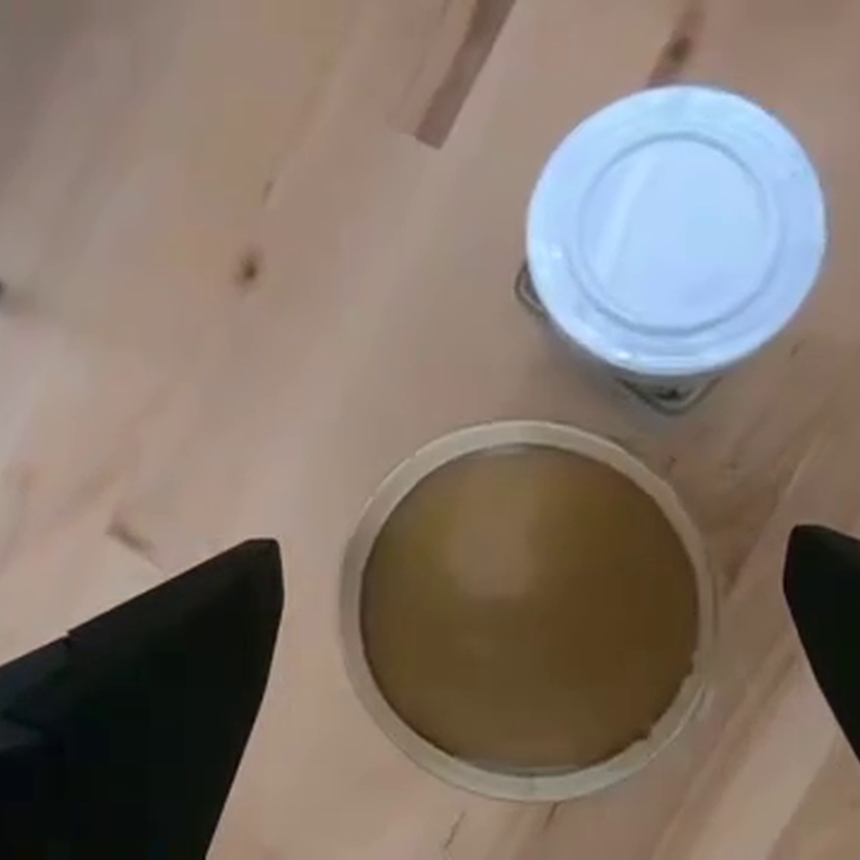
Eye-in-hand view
Operator: Does the white-lidded jar have a width larger than 3 cm? (Y/N)
Robot: Y.
Operator: What's the depth to the white-lidded jar? (Unit: cm)
Robot: Approx. 12.0 cm.
